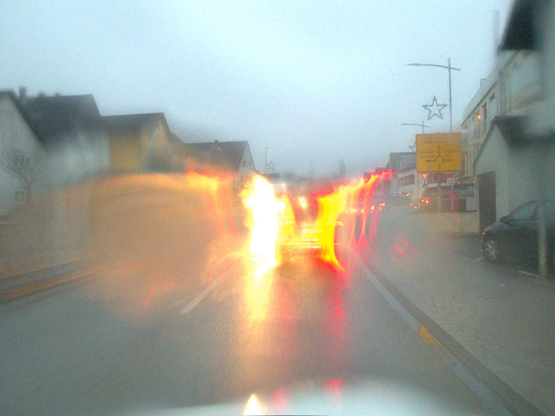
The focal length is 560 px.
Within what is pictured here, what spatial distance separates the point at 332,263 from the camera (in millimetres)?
13029

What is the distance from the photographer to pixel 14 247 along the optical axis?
11.5m

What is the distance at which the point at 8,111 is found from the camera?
1733 inches

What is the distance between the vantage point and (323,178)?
13.2 meters

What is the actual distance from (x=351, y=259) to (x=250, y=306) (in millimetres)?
4890

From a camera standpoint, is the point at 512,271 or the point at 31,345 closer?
the point at 31,345

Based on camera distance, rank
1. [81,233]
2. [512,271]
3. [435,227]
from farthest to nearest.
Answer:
[435,227]
[81,233]
[512,271]

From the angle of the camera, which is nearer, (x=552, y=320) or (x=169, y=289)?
(x=552, y=320)

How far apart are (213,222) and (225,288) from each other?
2008 cm

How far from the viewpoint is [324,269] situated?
42.7 feet

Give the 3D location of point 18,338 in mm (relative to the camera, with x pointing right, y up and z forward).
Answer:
(-3093, -1490, 6726)

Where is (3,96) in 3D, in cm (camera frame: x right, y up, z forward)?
(-2087, 809, 4293)

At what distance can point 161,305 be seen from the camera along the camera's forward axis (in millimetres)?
8598

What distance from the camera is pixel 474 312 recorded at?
7.85m

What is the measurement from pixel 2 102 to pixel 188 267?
35.4 meters

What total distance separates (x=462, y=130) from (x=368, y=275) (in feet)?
40.4

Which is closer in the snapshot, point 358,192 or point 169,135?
point 358,192

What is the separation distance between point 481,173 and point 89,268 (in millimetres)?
15392

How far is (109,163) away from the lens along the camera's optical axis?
6196 cm

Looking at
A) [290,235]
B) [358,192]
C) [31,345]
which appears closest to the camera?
[31,345]

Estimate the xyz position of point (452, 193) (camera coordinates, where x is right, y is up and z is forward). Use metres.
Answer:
(9.30, 0.73, 29.63)

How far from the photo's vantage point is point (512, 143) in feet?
58.2

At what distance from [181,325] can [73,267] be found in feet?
23.4
